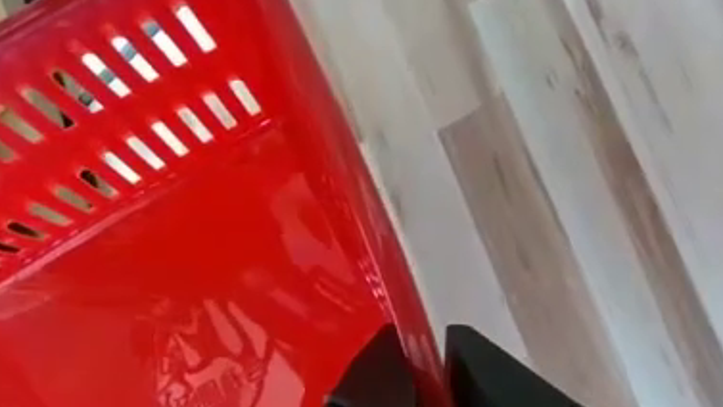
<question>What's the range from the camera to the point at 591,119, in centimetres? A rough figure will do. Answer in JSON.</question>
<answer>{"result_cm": 29}</answer>
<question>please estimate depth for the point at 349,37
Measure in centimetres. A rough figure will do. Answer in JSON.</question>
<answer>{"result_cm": 37}</answer>
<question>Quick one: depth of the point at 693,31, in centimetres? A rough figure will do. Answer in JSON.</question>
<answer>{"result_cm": 26}</answer>
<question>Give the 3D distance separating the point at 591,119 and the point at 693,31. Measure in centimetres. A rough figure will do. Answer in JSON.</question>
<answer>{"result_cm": 5}</answer>
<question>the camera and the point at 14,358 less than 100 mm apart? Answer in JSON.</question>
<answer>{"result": false}</answer>
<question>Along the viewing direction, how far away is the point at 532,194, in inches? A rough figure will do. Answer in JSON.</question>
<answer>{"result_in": 12}</answer>
